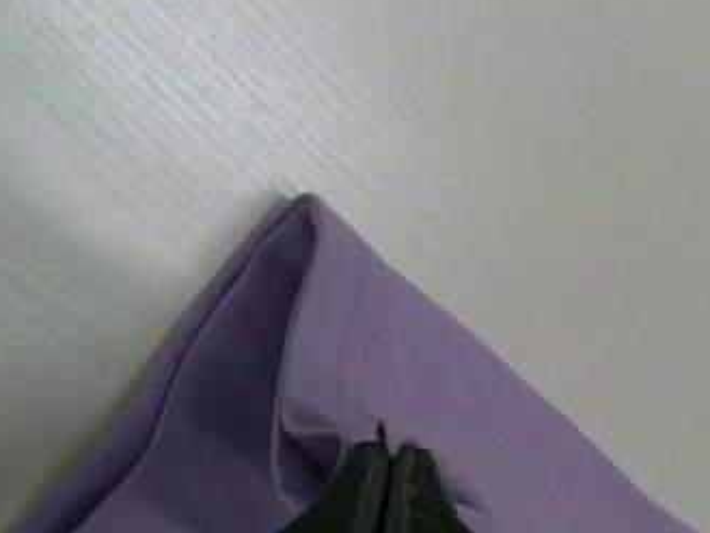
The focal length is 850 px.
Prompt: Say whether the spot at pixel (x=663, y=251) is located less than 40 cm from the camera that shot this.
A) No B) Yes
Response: B) Yes

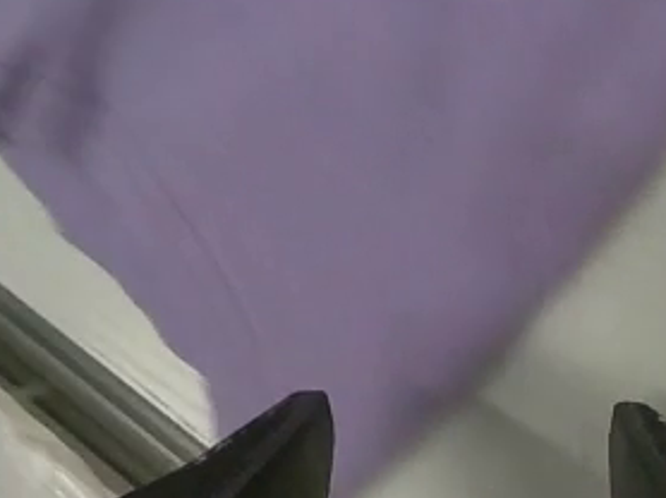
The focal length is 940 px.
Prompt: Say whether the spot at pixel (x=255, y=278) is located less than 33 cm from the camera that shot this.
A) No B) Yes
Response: B) Yes

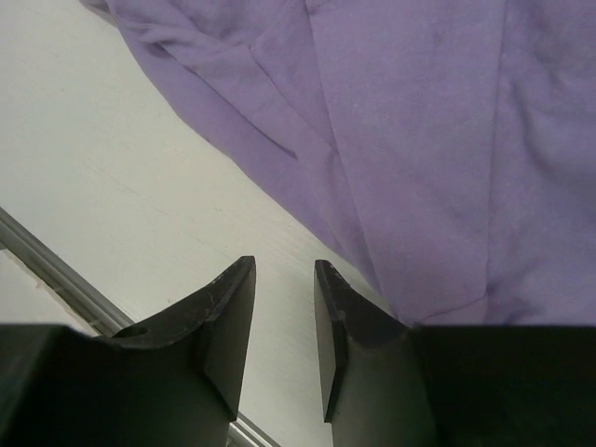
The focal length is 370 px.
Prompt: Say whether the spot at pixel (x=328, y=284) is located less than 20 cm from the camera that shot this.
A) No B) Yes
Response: B) Yes

